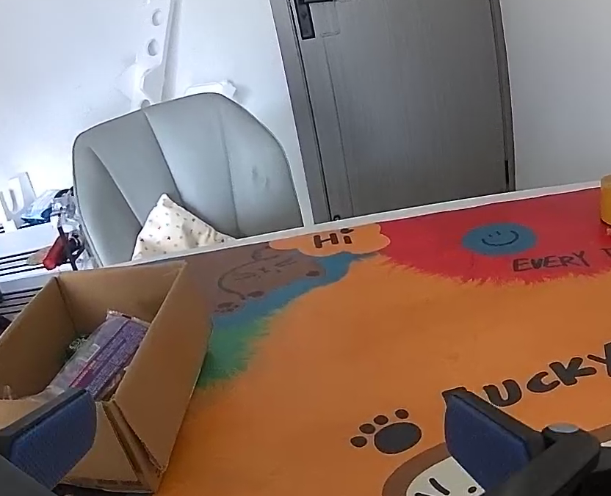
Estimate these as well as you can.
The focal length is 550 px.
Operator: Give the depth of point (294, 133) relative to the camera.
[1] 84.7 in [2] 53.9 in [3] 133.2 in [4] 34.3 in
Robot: 1
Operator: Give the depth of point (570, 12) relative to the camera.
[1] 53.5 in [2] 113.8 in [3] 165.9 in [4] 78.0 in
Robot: 1
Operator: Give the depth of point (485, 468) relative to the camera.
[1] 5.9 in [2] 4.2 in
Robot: 2
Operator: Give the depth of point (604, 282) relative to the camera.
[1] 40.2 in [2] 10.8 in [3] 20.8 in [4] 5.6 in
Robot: 3
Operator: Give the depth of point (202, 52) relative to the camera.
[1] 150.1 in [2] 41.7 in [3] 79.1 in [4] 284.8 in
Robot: 3
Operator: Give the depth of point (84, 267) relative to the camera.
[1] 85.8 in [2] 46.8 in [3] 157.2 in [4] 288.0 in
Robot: 1
